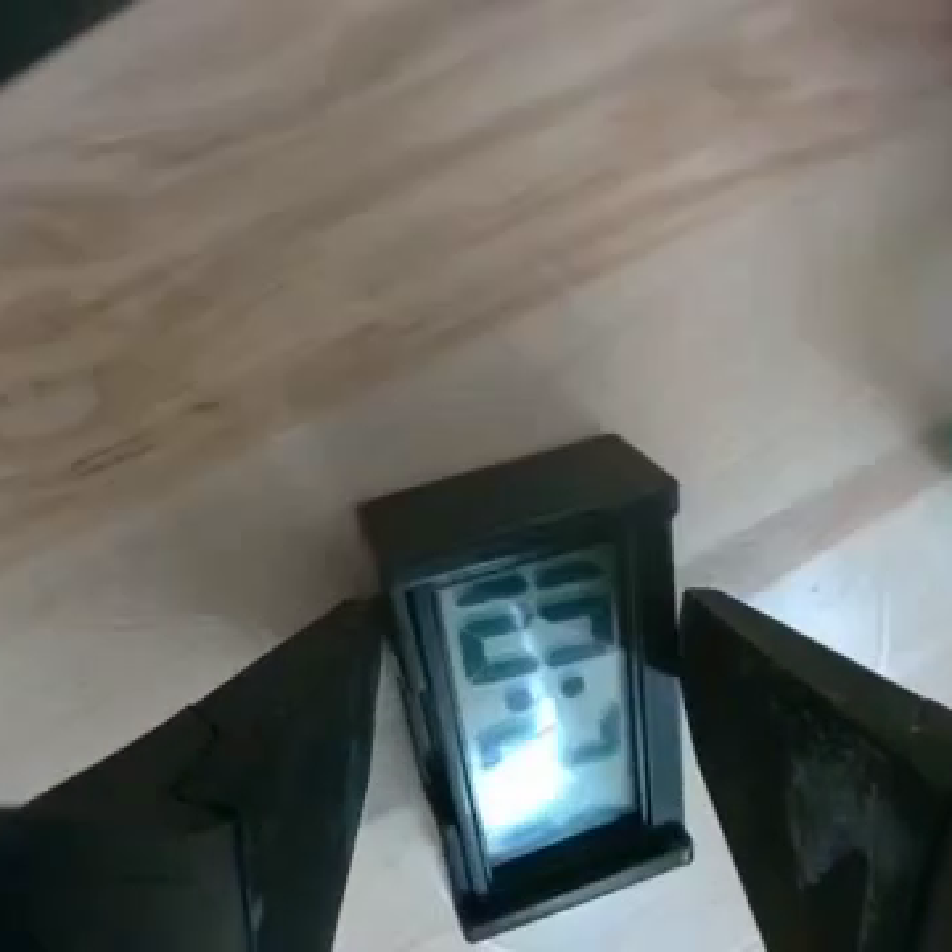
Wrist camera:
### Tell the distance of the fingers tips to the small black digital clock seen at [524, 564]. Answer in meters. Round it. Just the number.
0.02

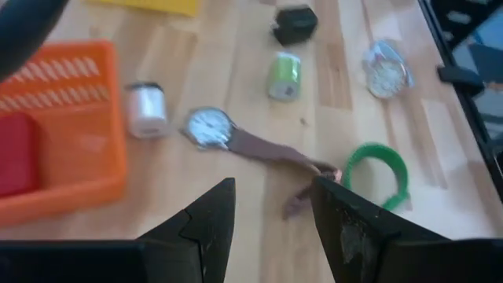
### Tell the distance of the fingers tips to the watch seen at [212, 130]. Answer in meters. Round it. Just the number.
0.12

